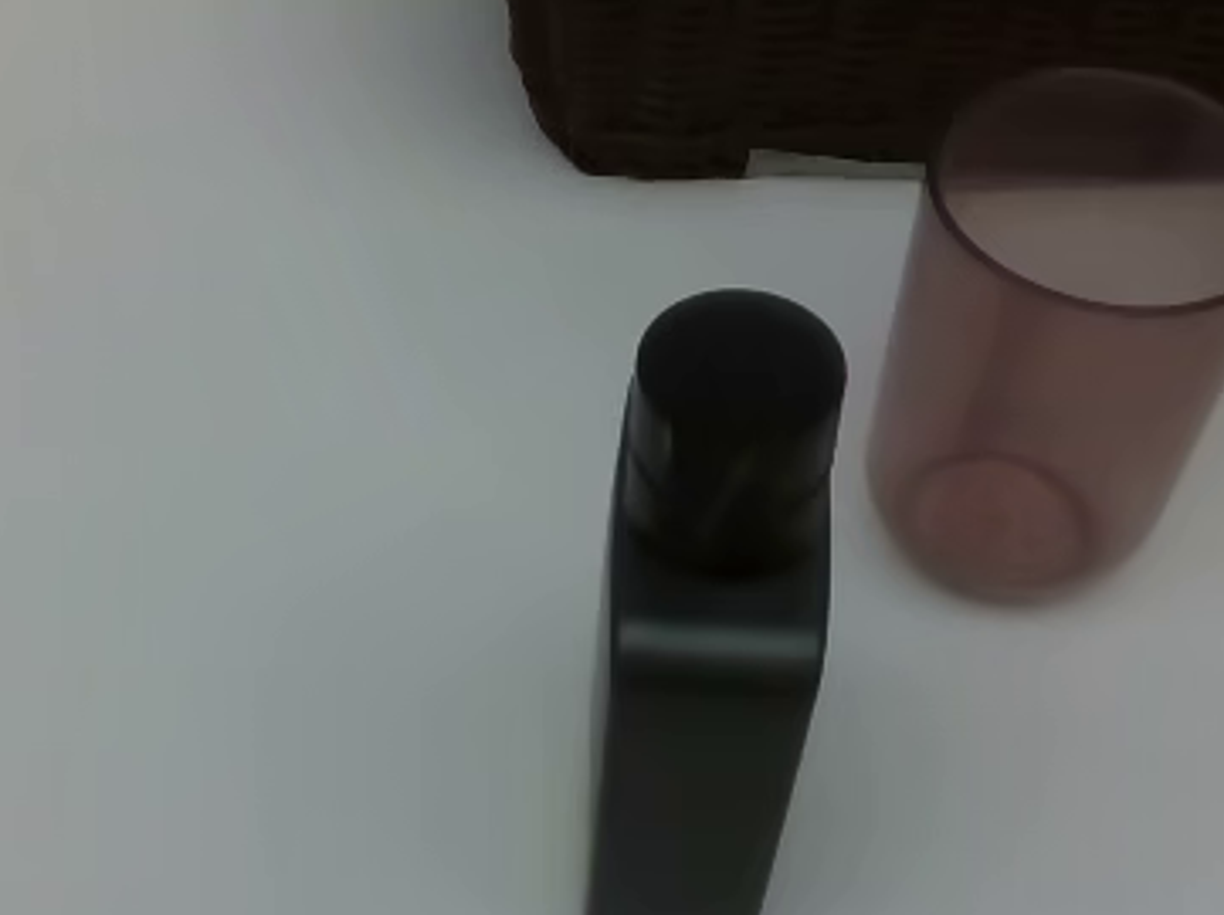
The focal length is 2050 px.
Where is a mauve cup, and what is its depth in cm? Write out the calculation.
Position in the image: (1073, 340)
Edge pixels: (926, 575), (1172, 84)
Size in pixels = √((1172 − 926)² + (575 − 84)²) = 549 px
True size ≈ 10.7 cm
Depth = focal length × true size / size in pixels = 2050 × 10.7 / 549 = 40.0 cm
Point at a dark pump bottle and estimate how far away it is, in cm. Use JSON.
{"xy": [706, 645], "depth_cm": 31.3}
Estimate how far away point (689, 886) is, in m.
0.363
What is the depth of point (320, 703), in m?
0.417
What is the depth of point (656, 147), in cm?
49.5
